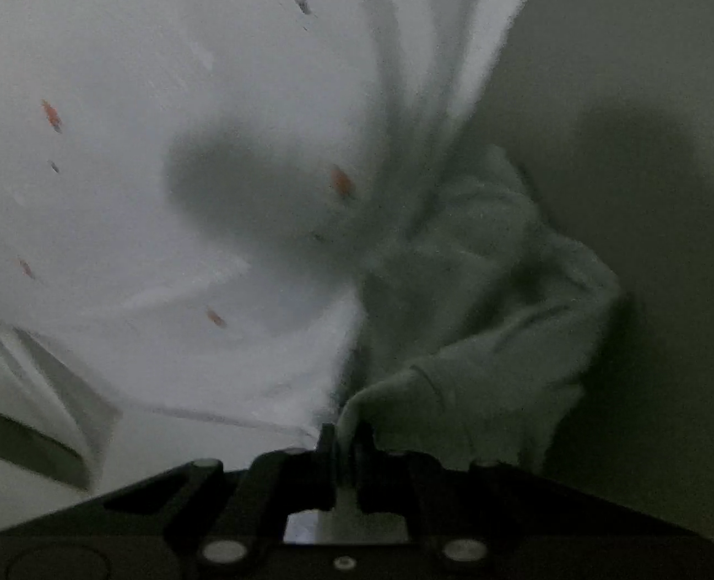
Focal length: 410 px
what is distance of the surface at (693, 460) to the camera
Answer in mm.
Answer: 121 mm
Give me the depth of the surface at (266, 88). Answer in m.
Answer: 0.531 m
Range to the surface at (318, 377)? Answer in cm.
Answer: 100.2 cm
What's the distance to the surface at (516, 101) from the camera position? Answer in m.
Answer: 0.376 m
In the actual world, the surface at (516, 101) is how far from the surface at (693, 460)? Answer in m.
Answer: 0.371 m
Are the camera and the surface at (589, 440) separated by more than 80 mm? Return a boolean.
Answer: true
